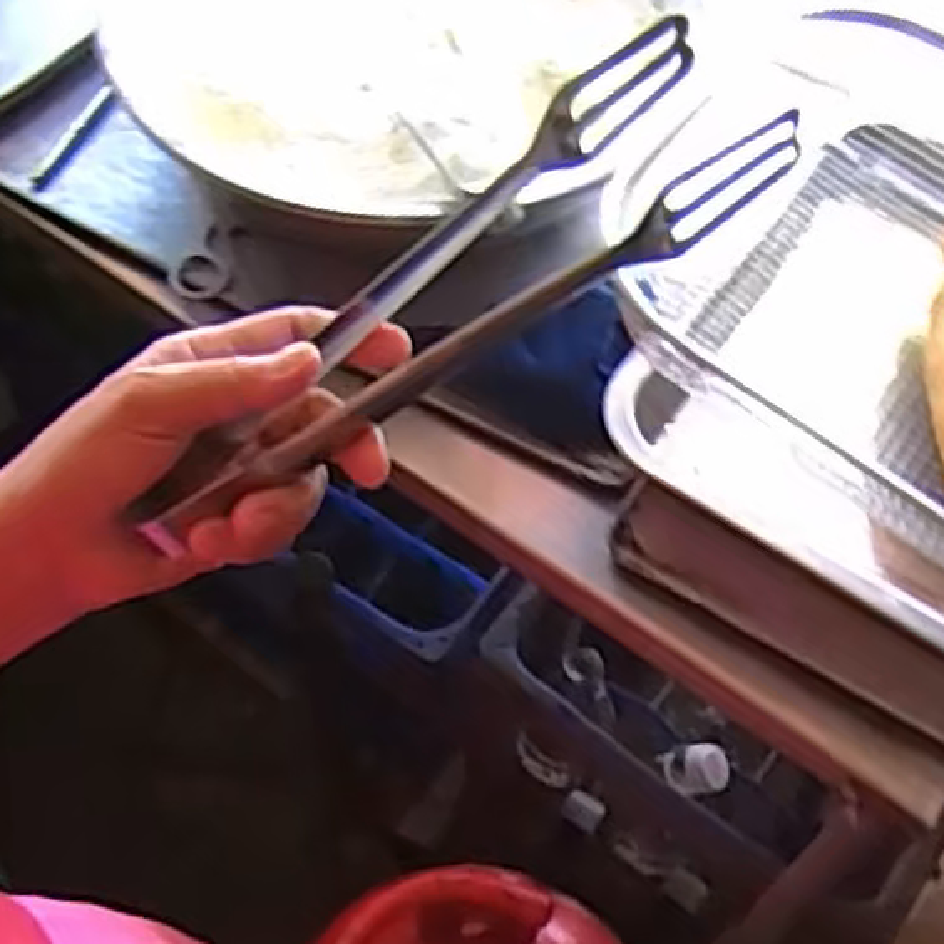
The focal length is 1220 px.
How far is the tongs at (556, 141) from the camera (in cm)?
38.4
